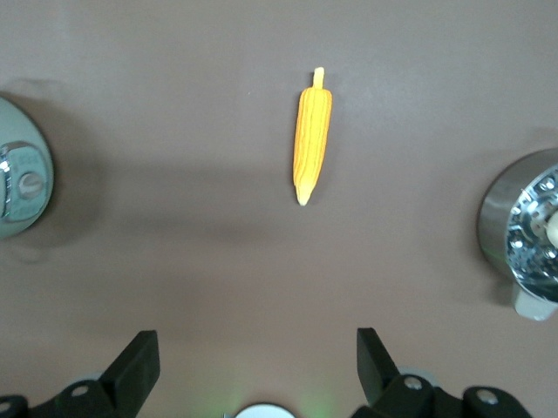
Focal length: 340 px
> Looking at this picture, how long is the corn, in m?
0.213 m.
